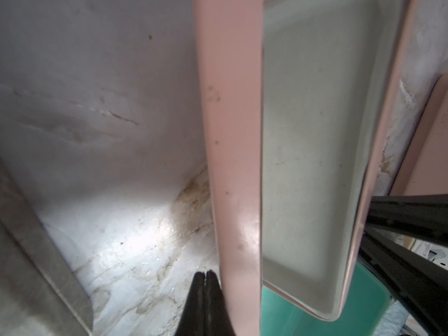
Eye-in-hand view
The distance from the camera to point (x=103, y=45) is 0.075 meters.
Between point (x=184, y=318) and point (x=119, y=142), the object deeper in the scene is point (x=119, y=142).
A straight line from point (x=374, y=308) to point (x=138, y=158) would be 0.175 meters long.
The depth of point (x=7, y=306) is 0.060 meters.
